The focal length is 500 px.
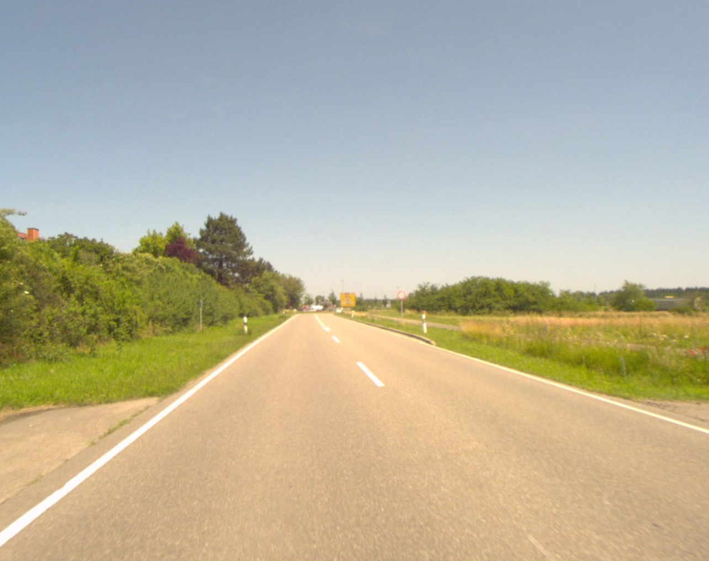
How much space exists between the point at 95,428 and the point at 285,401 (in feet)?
10.3

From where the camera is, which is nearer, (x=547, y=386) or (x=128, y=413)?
(x=128, y=413)

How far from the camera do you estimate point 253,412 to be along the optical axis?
773cm

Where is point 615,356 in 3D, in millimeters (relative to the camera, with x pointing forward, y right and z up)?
(13060, 6314, -1921)

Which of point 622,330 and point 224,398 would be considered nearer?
point 224,398

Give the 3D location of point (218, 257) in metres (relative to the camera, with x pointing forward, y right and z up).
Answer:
(57.88, -16.39, 2.60)

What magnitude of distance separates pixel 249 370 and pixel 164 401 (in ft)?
14.0

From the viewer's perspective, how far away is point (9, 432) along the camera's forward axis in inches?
252

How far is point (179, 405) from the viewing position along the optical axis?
8.21 metres

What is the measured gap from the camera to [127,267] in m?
28.6

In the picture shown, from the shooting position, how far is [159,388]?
950cm

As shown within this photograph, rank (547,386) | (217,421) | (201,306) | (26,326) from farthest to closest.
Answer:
1. (201,306)
2. (26,326)
3. (547,386)
4. (217,421)

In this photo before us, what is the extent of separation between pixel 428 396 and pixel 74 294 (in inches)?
557

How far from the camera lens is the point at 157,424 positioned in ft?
22.5

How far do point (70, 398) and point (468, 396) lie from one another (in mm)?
7284

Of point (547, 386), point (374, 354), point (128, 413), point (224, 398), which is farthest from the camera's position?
point (374, 354)

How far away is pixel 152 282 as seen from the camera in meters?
30.7

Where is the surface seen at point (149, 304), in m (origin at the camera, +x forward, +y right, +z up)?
(24.41, -10.57, -1.21)

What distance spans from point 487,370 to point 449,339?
35.2 feet

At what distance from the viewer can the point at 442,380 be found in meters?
11.4

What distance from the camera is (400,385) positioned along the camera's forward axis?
10450 mm

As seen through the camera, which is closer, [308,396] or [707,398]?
[308,396]

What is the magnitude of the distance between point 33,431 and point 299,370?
23.3 ft
